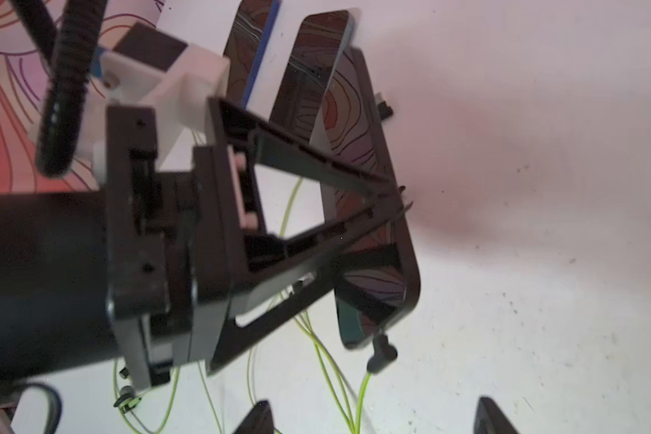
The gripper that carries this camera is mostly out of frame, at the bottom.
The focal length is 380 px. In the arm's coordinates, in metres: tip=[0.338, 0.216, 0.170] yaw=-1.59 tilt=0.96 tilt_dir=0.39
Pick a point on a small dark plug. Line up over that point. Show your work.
Small dark plug: at (380, 351)
Spot straight below the gripper: (511, 393)
Offset right in the picture ~ -0.035 m
Offset up in the picture ~ 0.017 m
Picture right, in the arm's axes = (cos(yaw), sin(yaw)) = (cos(-1.59), sin(-1.59)) = (-0.019, -1.000)
Picture up, in the arm's axes = (-sin(yaw), cos(yaw)) = (1.000, -0.019)
Move = offset right * picture right + offset up * picture up = -0.035 * (-0.019, -1.000) + 0.017 * (1.000, -0.019) = (0.018, 0.035) m
Target = tip + move = (0.338, 0.216) + (0.018, 0.035) = (0.356, 0.251) m
Distance to move = sqrt(0.018**2 + 0.035**2) = 0.039 m
Already lined up (within 0.02 m)? 0.039 >= 0.02, so no
